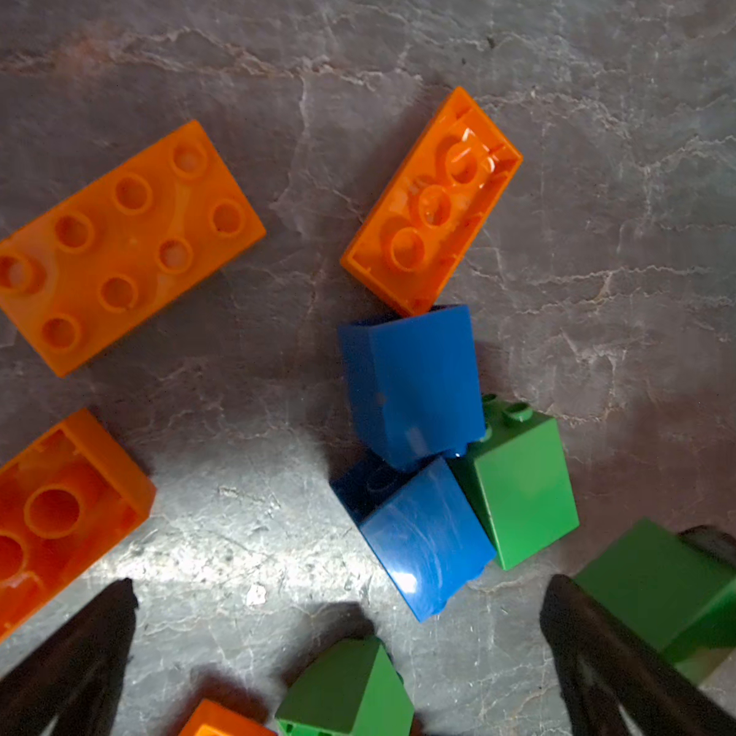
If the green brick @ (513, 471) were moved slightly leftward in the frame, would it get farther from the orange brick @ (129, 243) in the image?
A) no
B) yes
A)

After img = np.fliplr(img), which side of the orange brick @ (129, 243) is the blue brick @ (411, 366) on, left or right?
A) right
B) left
B)

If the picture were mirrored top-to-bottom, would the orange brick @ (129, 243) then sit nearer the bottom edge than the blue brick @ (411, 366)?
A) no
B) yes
B)

